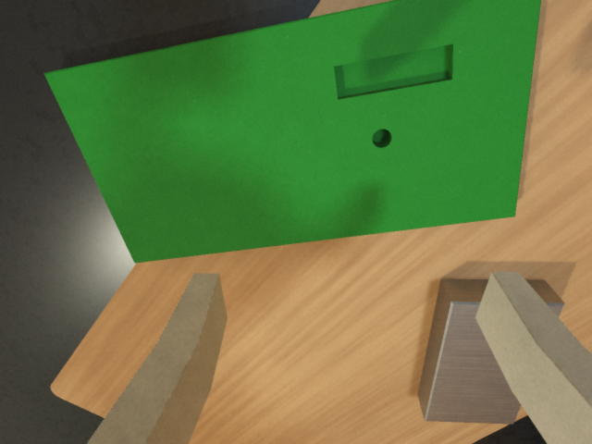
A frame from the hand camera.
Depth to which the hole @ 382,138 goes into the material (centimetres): 0.7
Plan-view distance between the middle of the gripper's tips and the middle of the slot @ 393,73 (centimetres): 4.5
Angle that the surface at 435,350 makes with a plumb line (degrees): 1
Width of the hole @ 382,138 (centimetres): 0.7
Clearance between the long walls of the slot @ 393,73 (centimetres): 1.1
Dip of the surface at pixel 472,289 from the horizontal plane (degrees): 90
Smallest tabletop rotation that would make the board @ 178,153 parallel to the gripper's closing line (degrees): 9
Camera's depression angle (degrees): 61
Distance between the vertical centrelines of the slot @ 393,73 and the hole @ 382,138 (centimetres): 2.2
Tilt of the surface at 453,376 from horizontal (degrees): 0
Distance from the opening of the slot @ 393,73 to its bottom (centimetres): 0.4
